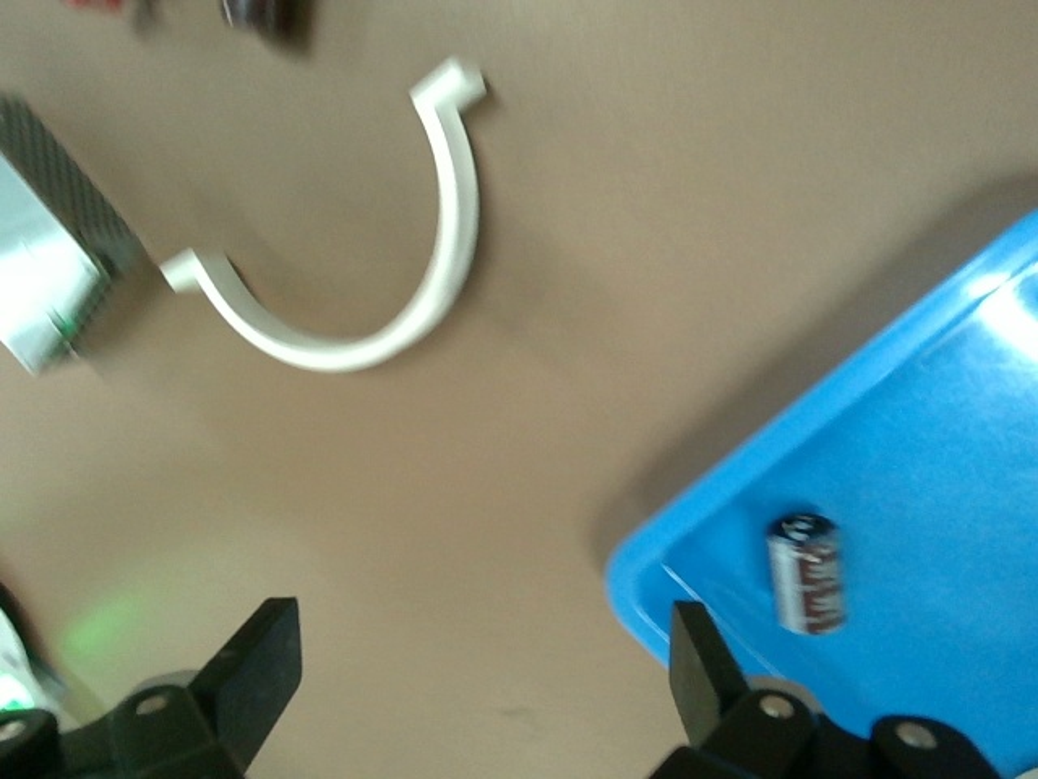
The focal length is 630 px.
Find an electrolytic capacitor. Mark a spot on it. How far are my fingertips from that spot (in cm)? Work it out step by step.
Where the fingertips would meet: at (484, 634), depth ≈ 16.4 cm
Electrolytic capacitor: at (802, 539), depth ≈ 27.4 cm
Ahead = object depth − fingertip depth = 27.4 − 16.4 = 11.0 cm
Right of the fingertips ≈ 13.2 cm
Down from the fingertips ≈ 0.0 cm
Total distance = √(ahead² + right² + down²) = √(11.0² + 13.2² + 0.0²) = 17.2 cm
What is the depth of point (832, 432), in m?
0.275
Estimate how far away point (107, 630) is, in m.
0.485
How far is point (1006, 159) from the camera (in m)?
0.230
